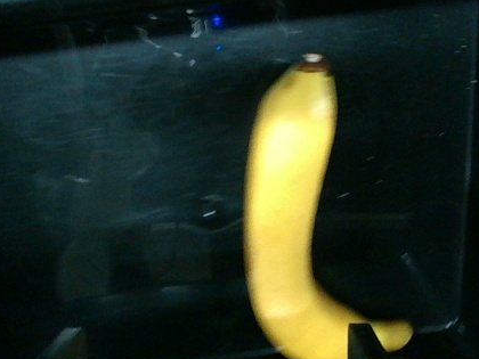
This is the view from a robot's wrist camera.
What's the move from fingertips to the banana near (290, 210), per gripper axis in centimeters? Right 3.1 cm, up 3.7 cm and forward 5.7 cm
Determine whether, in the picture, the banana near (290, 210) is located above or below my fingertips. Above
